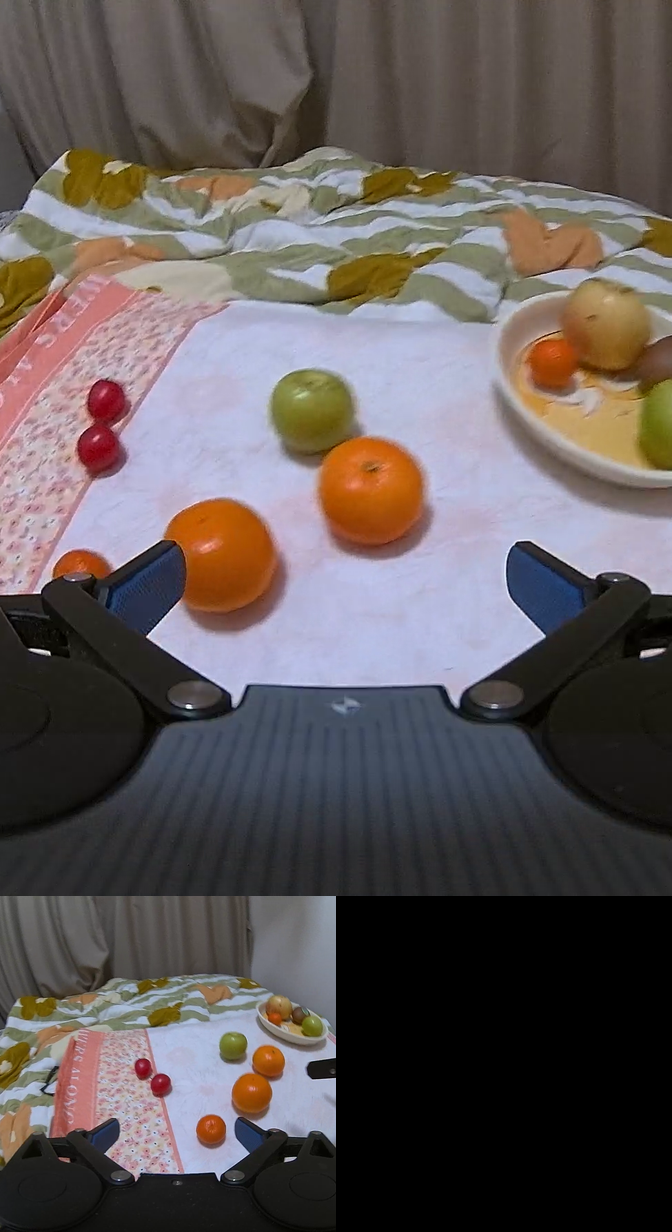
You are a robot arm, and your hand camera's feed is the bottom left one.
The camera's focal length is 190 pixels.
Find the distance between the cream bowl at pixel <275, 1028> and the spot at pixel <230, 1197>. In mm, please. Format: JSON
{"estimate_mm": 388}
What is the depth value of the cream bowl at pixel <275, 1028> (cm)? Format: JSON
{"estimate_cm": 35.4}
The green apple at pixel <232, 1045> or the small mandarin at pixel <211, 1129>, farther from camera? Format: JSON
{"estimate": "green apple"}
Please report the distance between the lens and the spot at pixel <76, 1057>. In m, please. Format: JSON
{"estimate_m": 0.376}
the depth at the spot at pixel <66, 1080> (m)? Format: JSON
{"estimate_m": 0.317}
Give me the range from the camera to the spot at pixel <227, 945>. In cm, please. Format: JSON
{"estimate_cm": 130.5}
